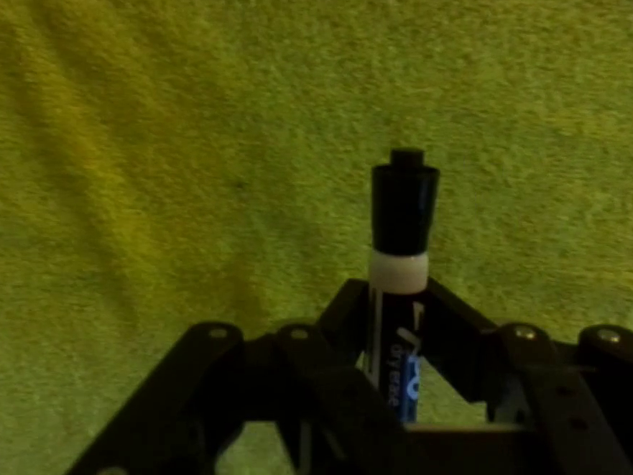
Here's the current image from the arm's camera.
**Question:** Could you estimate how far pixel column 453, row 53 is from the camera? Use centimetres. Round it. Number only.
**Answer:** 18

**Question:** Depth to pixel column 36, row 49, please. Use centimetres. Round it. Number only.
**Answer:** 19

**Question:** Along the viewing direction, how far away is pixel column 176, row 391? Use centimetres. Round it. Number only.
**Answer:** 10

**Question:** Is pixel column 606, row 352 more in the foreground than pixel column 322, row 226? True or false?
**Answer:** true

**Question:** What's the distance from my viewpoint to pixel column 312, row 292? Use centimetres. Round it. Number only.
**Answer:** 21

